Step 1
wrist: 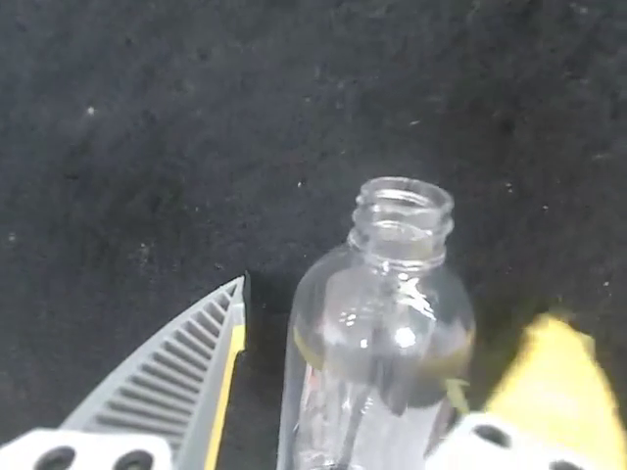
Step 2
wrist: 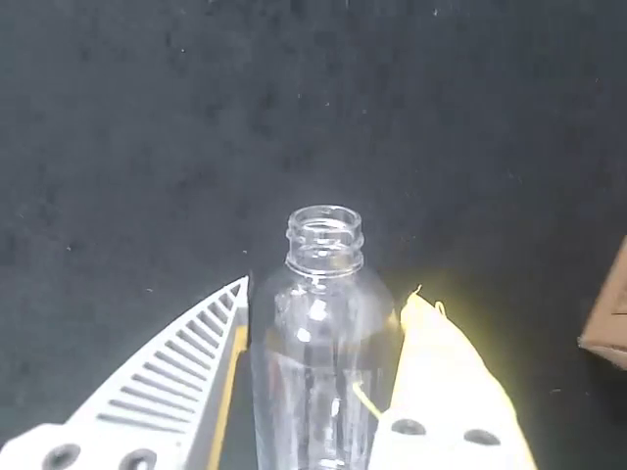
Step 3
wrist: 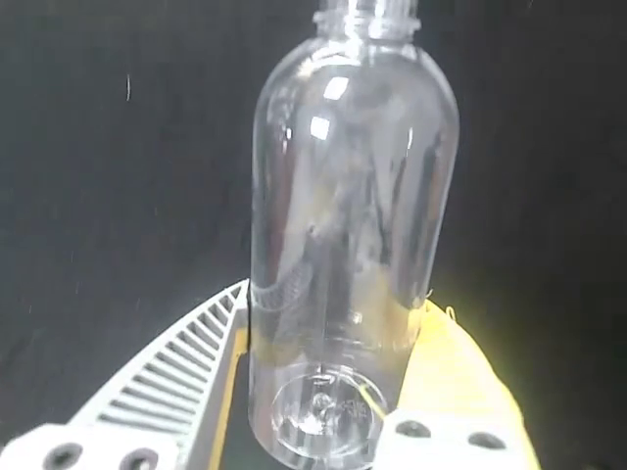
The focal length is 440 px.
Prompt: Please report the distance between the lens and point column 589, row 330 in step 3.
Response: 9.8 inches

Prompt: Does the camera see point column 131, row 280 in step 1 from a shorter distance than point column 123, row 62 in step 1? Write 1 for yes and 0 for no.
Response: 0

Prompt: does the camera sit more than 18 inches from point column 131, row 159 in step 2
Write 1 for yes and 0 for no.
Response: 0

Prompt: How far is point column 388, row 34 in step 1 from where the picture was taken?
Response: 3.9 inches

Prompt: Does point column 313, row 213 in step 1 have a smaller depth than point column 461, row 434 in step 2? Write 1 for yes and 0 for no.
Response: 0

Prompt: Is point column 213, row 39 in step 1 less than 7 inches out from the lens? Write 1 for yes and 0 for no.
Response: 1

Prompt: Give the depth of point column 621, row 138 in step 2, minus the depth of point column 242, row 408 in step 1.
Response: 2.8 inches

